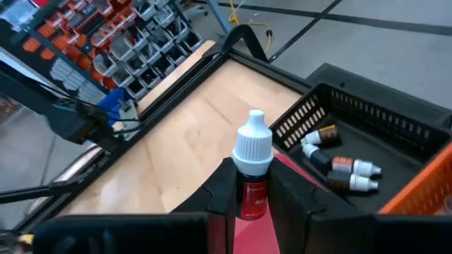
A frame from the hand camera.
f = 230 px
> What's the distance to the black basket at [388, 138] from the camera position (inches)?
Roughly 10.1 in from the viewpoint.
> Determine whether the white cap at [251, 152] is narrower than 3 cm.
yes
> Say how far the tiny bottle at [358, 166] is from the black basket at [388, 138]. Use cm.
About 5.0 cm, straight-line.
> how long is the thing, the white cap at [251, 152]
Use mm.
Approximately 26 mm.
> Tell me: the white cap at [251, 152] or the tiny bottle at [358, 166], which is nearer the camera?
The nearer one is the white cap.
